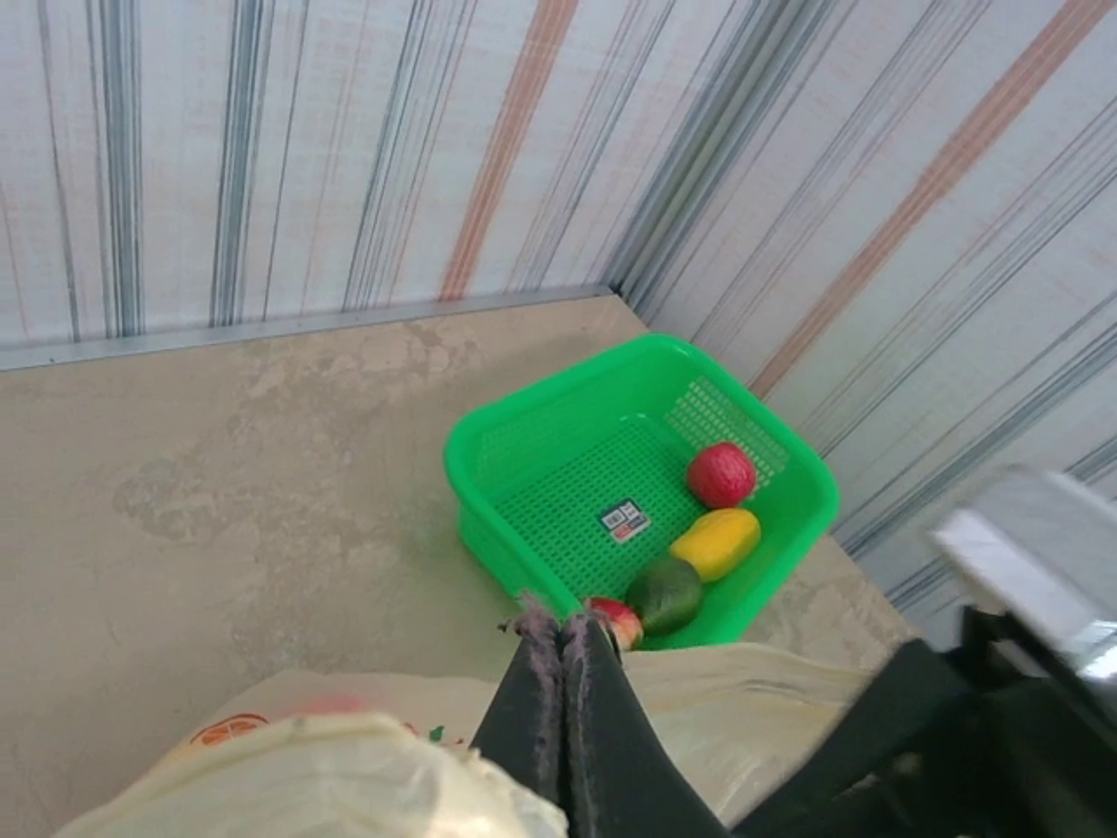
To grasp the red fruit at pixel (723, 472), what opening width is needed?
Best guess: 63 millimeters.
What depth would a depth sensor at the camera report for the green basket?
Its depth is about 665 millimeters.
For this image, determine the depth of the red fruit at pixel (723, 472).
Roughly 691 millimeters from the viewpoint.
